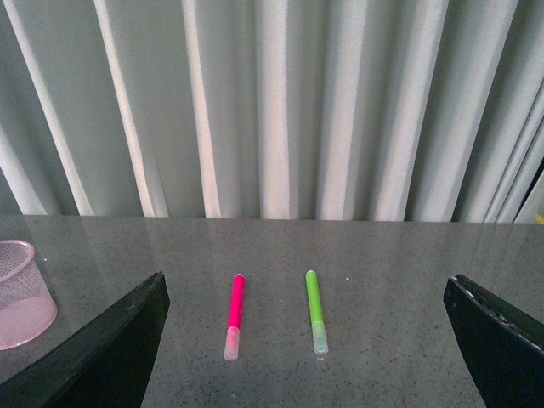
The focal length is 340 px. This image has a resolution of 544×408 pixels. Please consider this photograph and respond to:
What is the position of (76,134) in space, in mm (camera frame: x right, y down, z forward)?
(-347, -130, 594)

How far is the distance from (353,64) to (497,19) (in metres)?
0.204

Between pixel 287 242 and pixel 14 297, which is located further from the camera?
pixel 287 242

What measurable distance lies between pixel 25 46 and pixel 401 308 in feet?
2.184

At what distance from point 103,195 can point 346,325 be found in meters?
0.529

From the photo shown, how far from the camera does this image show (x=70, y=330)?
1.405ft

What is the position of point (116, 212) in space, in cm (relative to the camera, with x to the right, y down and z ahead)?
(-33.1, 0.8, 71.6)

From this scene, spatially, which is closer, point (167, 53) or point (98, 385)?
point (98, 385)

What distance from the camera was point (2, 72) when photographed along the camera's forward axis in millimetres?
559

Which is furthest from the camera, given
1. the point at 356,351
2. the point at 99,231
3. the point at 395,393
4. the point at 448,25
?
the point at 99,231

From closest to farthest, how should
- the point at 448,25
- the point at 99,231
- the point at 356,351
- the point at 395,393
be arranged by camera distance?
the point at 395,393 → the point at 356,351 → the point at 448,25 → the point at 99,231

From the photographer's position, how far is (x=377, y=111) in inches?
23.23

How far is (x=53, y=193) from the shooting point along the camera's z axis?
2.272 feet

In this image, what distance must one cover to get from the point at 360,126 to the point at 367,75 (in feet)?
0.270

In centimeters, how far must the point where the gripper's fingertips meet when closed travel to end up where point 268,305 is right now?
38.2

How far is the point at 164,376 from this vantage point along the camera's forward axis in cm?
37.2

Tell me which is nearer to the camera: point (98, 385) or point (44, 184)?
point (98, 385)

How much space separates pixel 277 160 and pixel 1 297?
43.1 centimetres

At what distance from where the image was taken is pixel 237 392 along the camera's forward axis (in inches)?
13.97

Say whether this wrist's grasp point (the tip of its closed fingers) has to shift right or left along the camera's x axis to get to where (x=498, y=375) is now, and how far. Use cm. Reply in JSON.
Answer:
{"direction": "right", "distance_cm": 4.5}

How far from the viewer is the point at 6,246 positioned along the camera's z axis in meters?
0.404

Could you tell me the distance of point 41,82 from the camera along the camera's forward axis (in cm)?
52.9

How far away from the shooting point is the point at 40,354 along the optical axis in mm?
394

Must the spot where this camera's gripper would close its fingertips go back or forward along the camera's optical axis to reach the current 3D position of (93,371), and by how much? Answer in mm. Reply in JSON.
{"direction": "back", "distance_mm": 34}

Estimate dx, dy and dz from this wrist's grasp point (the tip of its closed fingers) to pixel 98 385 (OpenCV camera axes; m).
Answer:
(-0.043, 0.014, -0.032)

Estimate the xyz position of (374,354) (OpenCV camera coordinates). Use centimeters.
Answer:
(11.9, 17.2, 39.4)
